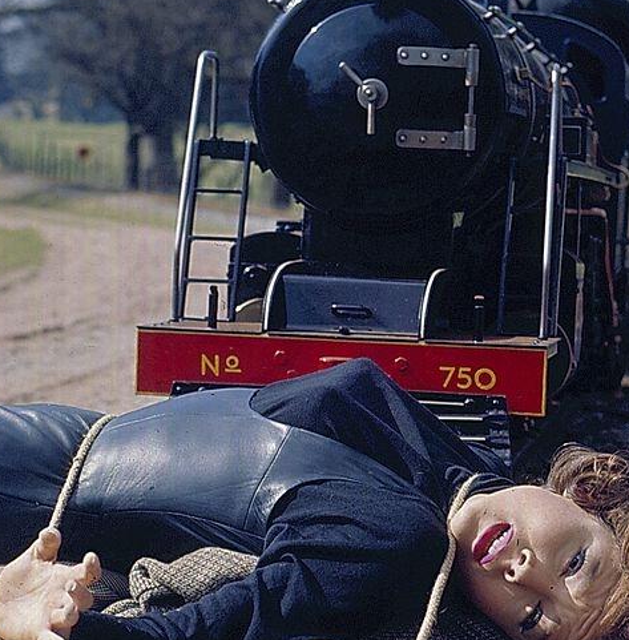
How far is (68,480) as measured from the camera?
12.8ft

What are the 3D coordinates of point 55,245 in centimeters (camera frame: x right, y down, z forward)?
(-458, -131, 2884)

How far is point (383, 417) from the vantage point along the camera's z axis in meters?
4.09

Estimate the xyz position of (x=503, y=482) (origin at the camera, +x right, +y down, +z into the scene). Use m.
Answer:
(0.46, 0.39, 3.93)

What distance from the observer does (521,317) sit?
7.40 m

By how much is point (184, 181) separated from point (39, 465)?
11.3 ft

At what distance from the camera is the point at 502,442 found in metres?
6.02

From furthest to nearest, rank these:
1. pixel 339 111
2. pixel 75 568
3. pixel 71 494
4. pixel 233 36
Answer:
pixel 233 36
pixel 339 111
pixel 71 494
pixel 75 568

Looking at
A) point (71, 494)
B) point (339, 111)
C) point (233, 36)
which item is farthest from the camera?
point (233, 36)

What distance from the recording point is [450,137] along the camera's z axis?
22.4 feet

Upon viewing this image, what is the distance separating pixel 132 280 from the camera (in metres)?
22.0

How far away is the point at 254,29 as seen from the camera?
1781 inches

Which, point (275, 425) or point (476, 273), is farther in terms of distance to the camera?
point (476, 273)

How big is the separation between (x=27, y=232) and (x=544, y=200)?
81.5ft

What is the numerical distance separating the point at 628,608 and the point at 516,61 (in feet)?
12.5

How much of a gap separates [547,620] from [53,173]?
1896 inches

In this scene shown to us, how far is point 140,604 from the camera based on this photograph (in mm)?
3945

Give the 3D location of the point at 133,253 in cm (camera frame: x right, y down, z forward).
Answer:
(-300, -110, 2712)

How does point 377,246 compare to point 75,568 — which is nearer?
point 75,568

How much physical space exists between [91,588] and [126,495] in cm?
30

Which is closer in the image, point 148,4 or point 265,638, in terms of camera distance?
point 265,638

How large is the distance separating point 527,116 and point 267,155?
1.14 meters

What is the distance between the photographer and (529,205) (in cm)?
741
